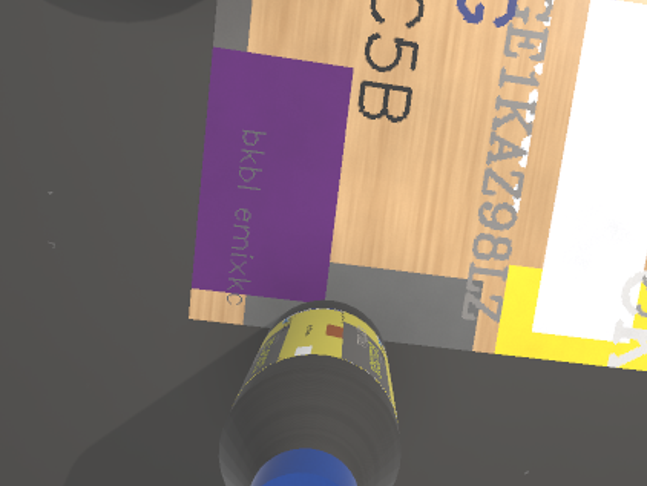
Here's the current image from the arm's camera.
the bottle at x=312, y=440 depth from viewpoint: 17 centimetres.
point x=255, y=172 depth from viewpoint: 27 centimetres.
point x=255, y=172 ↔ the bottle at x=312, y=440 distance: 13 centimetres.
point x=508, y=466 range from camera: 29 centimetres.
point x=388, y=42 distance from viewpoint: 26 centimetres.
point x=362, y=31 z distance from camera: 26 centimetres.
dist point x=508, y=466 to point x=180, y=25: 25 centimetres.
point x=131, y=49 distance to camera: 27 centimetres.
